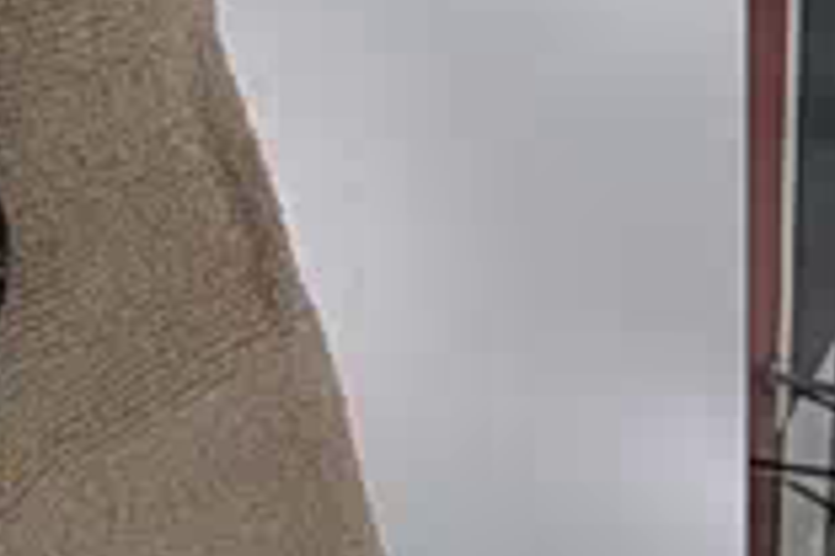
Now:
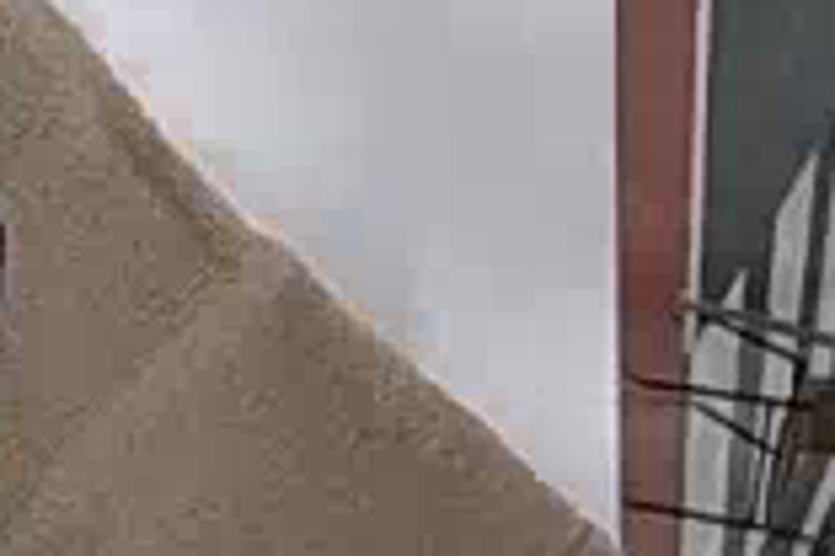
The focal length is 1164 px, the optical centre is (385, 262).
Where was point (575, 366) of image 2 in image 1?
[704, 440]
